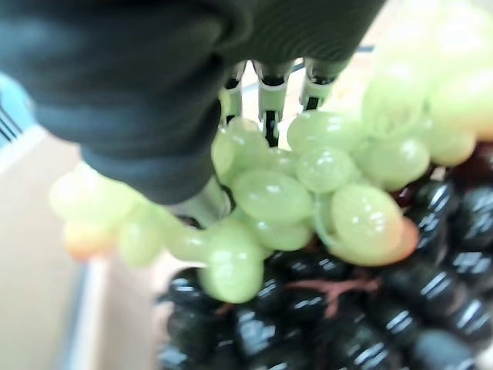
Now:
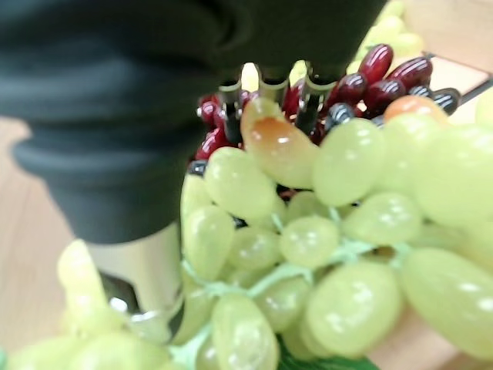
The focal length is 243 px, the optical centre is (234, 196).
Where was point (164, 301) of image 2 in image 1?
moved
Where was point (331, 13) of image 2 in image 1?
on the gripper
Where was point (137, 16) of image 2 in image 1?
on the gripper
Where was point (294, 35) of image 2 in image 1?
on the gripper
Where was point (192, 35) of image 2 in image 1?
on the gripper
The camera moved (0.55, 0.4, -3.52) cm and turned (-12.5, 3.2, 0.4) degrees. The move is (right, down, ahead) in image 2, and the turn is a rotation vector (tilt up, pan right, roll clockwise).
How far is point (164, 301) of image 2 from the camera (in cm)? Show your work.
In image 1: it moved, so can't triangulate
Estimated depth: about 7.6 cm
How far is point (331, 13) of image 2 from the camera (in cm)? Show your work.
In image 1: it moves with the camera, so can't triangulate
Estimated depth: about 5.9 cm
